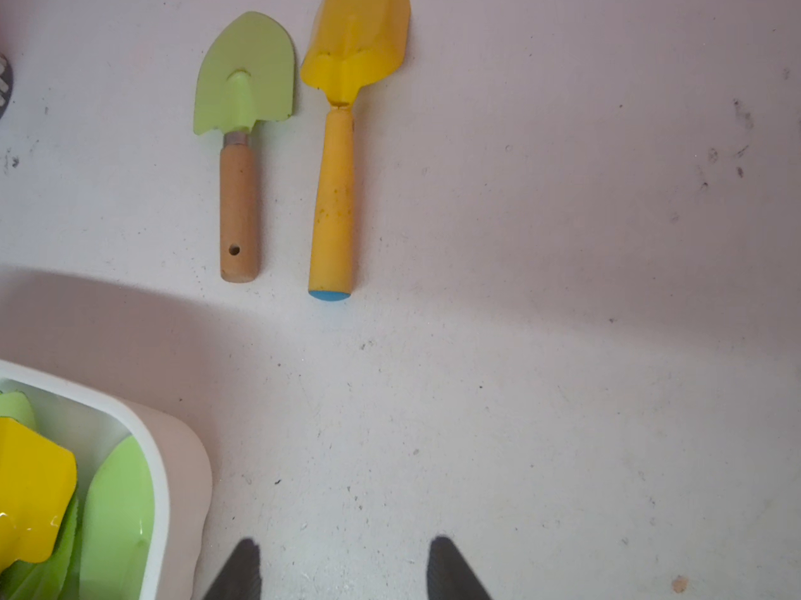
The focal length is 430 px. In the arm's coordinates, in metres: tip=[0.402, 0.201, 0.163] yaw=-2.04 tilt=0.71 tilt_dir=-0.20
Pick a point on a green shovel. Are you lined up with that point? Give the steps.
Green shovel: pixel (243, 73)
Where the gripper would land if it went straight down: (402, 478)
Offset right in the picture ~ -0.097 m
Offset up in the picture ~ 0.239 m
Picture right, in the arm's axes = (cos(yaw), sin(yaw)) = (cos(-2.04), sin(-2.04)) = (-0.452, -0.892)
Picture up, in the arm's axes = (-sin(yaw), cos(yaw)) = (0.892, -0.452)
Move = offset right * picture right + offset up * picture up = -0.097 * (-0.452, -0.892) + 0.239 * (0.892, -0.452) = (0.257, -0.022) m
New position = tip + move = (0.402, 0.201) + (0.257, -0.022) = (0.659, 0.179) m
Length of the move = sqrt(0.257**2 + (-0.022)**2) = 0.258 m
Lined up (within 0.02 m)? 0.258 >= 0.02, so no
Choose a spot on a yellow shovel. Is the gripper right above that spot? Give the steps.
Yellow shovel: pixel (355, 41)
Where the gripper would land if it went straight down: (402, 478)
Offset right in the picture ~ -0.018 m
Offset up in the picture ~ 0.234 m
Picture right, in the arm's axes = (cos(yaw), sin(yaw)) = (cos(-2.04), sin(-2.04)) = (-0.452, -0.892)
Picture up, in the arm's axes = (-sin(yaw), cos(yaw)) = (0.892, -0.452)
Move = offset right * picture right + offset up * picture up = -0.018 * (-0.452, -0.892) + 0.234 * (0.892, -0.452) = (0.217, -0.090) m
New position = tip + move = (0.402, 0.201) + (0.217, -0.090) = (0.619, 0.111) m
Length of the move = sqrt(0.217**2 + (-0.090)**2) = 0.235 m
Lined up (within 0.02 m)? 0.235 >= 0.02, so no
